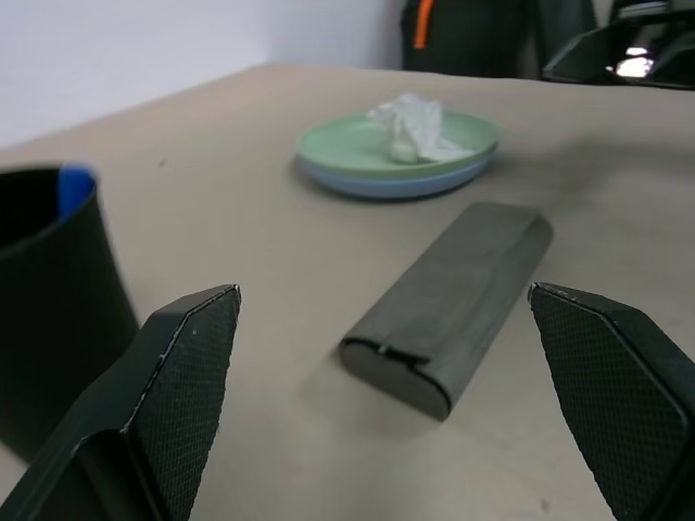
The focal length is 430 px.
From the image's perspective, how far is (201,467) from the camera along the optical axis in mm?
76

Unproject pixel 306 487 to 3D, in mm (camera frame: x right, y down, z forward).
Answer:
(-15, 85, 160)

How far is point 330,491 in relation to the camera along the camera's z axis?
0.521ft

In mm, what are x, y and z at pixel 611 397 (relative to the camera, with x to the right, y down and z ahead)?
(44, 22, 70)

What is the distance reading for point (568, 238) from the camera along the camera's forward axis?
28.1 centimetres

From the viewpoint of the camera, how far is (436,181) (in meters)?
0.34

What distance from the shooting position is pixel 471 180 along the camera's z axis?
1.192ft

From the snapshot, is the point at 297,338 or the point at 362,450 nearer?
the point at 362,450

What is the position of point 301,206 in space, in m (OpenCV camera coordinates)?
(-0.037, -0.047, 0.352)

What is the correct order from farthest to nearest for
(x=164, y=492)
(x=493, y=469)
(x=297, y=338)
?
(x=297, y=338) > (x=493, y=469) > (x=164, y=492)

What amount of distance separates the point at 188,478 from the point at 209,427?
1.1 cm

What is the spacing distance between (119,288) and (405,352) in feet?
0.41

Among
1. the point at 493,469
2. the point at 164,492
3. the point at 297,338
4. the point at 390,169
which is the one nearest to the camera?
the point at 164,492

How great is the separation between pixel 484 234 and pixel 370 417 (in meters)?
0.14

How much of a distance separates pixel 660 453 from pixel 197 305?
0.08 meters

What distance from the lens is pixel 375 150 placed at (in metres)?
0.43

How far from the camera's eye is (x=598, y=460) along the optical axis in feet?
0.24

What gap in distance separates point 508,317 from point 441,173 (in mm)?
149

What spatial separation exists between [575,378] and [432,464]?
0.10 meters

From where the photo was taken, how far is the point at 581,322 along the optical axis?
3.16 inches

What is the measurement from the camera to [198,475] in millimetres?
74

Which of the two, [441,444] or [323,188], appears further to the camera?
[323,188]

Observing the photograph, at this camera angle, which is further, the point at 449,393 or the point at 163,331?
the point at 449,393
